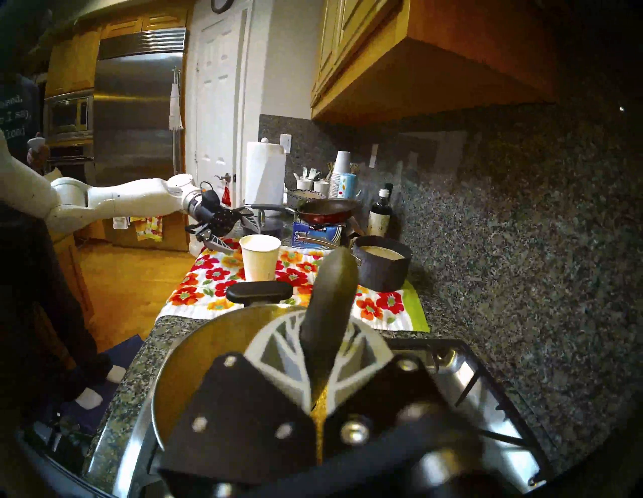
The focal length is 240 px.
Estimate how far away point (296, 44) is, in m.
1.29
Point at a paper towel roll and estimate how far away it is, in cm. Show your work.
Location: (264, 158)
Endpoints: (246, 172), (284, 174)
Span in the image = sqrt((284 - 246)^2 + (174 - 172)^2) = 38 px
True span ≈ 15.2 cm
Depth = focal length * true span / span in the image = 240 * 15.2 / 38 = 96.0 cm
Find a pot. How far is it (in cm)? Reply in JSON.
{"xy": [382, 273], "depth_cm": 56.3}
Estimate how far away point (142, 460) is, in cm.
18.1
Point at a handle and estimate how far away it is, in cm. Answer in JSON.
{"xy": [320, 241], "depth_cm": 59.8}
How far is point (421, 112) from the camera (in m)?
0.71
